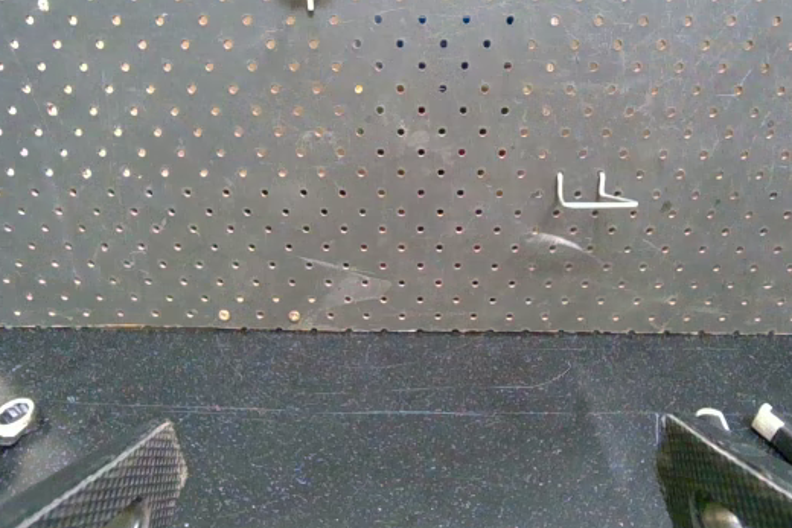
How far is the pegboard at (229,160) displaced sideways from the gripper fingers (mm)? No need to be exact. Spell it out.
one hundred thirty-two millimetres left
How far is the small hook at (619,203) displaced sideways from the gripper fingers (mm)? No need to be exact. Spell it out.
one hundred twenty-one millimetres right
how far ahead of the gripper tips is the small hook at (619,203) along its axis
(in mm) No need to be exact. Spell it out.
two hundred thirty-nine millimetres
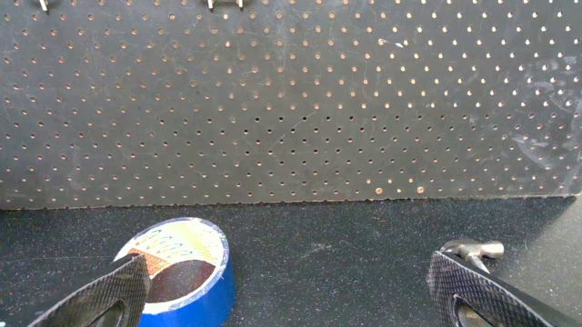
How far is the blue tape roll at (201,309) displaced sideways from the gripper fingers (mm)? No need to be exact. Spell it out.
sixty-four millimetres left
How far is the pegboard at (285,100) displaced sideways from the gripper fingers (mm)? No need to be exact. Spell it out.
eight millimetres left
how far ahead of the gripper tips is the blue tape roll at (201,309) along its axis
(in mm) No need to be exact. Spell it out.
sixty-two millimetres
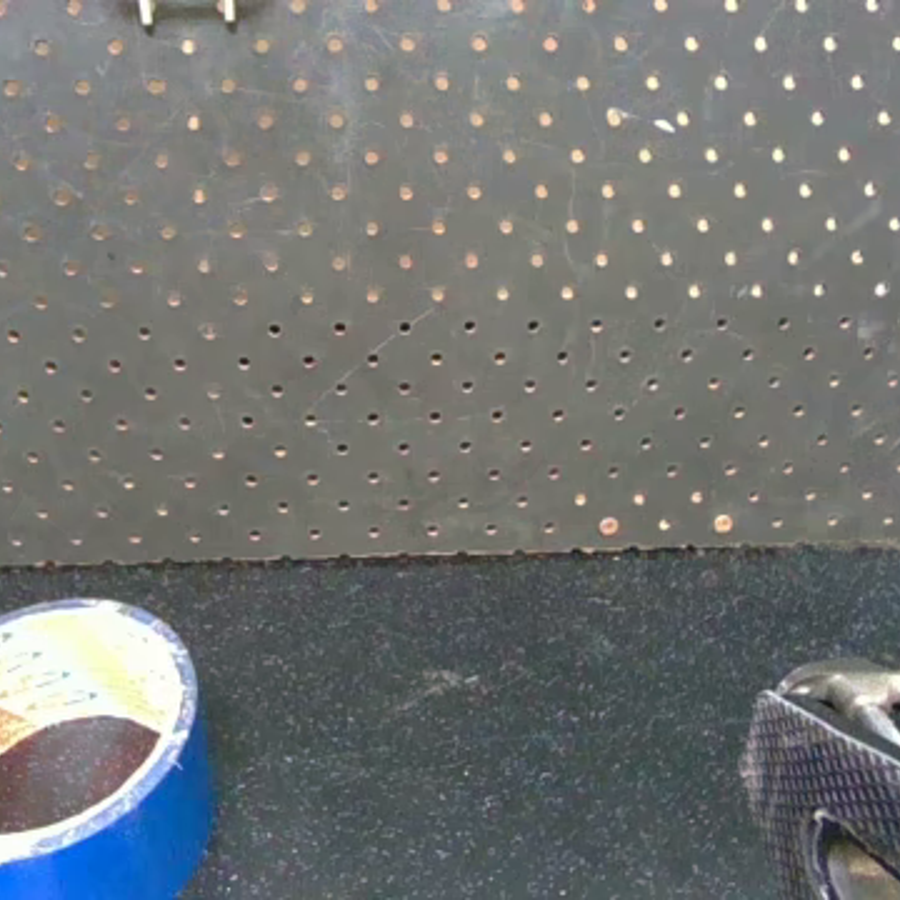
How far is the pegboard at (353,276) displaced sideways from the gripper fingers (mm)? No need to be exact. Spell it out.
eight millimetres left
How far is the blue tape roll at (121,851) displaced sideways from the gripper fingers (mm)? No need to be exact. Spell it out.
sixty-four millimetres left
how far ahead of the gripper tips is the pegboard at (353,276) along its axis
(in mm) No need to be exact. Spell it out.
two hundred thirty-nine millimetres
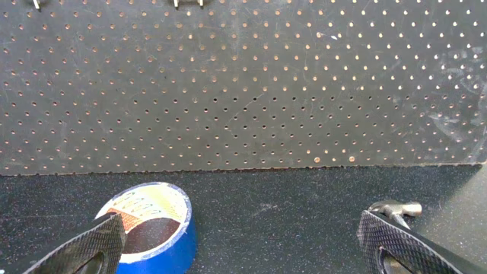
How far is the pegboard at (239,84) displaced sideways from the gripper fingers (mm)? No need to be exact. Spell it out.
eight millimetres left
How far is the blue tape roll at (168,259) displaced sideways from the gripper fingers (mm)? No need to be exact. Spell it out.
sixty-four millimetres left
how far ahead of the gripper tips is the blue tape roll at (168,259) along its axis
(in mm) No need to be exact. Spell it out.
sixty-two millimetres
